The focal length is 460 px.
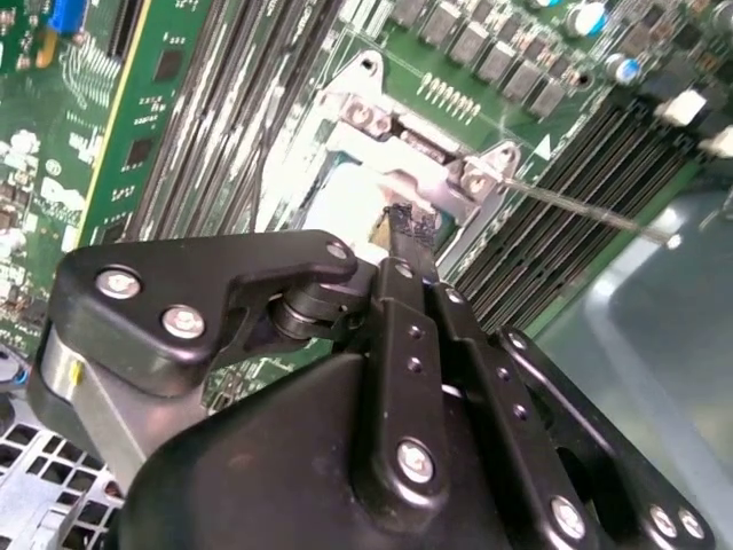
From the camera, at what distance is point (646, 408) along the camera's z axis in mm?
140

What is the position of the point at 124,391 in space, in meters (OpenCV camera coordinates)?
(-0.036, 0.018, 0.068)

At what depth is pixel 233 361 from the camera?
0.317 feet

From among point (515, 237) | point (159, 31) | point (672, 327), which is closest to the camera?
point (159, 31)

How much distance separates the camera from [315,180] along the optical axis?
15.9cm

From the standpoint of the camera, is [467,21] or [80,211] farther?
[80,211]

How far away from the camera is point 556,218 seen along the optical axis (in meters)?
0.166

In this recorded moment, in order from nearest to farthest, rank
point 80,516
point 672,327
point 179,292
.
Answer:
1. point 179,292
2. point 672,327
3. point 80,516

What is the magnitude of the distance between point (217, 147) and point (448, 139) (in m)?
0.079

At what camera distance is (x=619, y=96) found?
0.141m

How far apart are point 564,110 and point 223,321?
5.18 inches

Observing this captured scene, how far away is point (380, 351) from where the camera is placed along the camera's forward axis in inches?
3.29

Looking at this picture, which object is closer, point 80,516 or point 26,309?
point 26,309

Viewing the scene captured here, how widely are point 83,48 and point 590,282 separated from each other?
20.0 centimetres

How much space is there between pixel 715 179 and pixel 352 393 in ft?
0.507

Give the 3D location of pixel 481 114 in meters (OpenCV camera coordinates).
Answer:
(0.039, -0.053, 0.151)

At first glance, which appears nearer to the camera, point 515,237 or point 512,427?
point 512,427

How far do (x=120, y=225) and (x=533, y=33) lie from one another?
0.151m

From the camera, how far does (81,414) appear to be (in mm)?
72

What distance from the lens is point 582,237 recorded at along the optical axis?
0.562ft

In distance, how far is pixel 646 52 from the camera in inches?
5.48

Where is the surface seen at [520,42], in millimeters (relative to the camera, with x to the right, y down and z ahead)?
(48, -70, 138)
